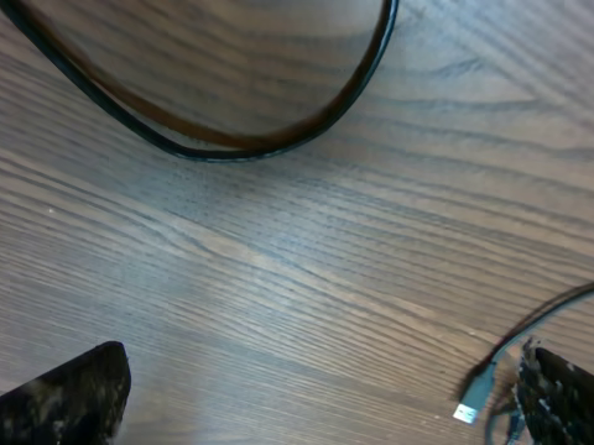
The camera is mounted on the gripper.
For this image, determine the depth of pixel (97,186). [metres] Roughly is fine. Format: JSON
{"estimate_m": 0.19}
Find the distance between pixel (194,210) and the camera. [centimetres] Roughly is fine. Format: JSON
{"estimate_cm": 19}
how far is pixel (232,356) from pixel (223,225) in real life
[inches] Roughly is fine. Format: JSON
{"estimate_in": 4}
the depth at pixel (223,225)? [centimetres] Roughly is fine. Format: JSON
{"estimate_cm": 20}
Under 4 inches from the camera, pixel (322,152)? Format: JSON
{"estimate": false}
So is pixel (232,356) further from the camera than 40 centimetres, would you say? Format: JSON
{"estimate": false}
